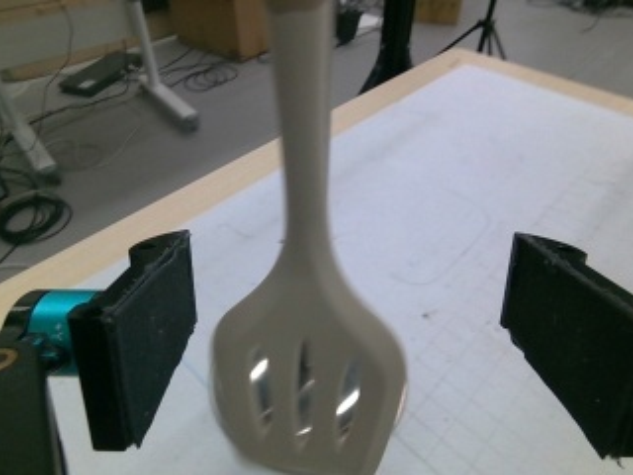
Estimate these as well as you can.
Q: Tell me the distance from the viewpoint to point 477,179.
A: 0.50 m
Q: what is distance of point 18,101 to the camera
A: 1.92 m
Q: Please report the distance between the lens and point 167,64.
A: 2.23 m
